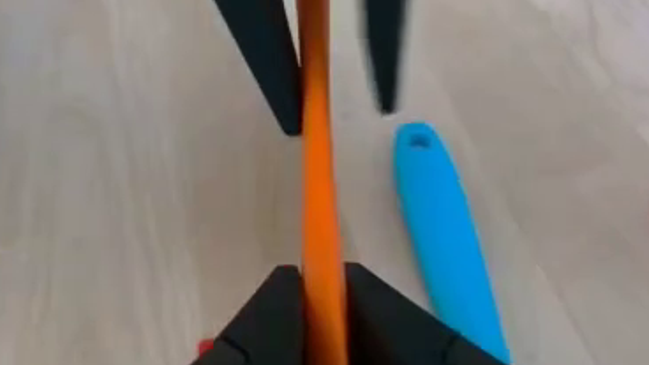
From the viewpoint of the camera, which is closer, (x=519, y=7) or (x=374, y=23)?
(x=374, y=23)

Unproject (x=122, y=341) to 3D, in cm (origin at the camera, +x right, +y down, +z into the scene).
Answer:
(-5.6, 4.4, 15.4)

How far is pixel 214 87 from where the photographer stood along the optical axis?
0.700ft

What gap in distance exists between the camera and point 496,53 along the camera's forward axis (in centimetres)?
21.0

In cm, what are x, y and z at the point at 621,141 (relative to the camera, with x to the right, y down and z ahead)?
(8.8, -1.2, 18.2)

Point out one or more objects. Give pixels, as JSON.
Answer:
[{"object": "orange spatula", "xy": [313, 205]}]

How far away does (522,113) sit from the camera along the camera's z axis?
192mm

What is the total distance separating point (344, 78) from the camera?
0.209 meters

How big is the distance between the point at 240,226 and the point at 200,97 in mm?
61

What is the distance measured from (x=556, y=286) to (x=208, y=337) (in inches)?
3.62

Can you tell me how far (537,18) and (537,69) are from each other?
0.088 feet

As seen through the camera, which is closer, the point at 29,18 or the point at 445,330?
the point at 445,330

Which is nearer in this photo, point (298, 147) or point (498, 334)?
point (498, 334)

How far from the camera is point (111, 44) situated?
23.5cm

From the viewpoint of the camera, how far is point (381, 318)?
0.270 ft

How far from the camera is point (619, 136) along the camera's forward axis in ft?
0.602

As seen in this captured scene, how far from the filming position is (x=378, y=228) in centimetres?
17.0

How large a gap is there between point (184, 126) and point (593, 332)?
0.460 feet
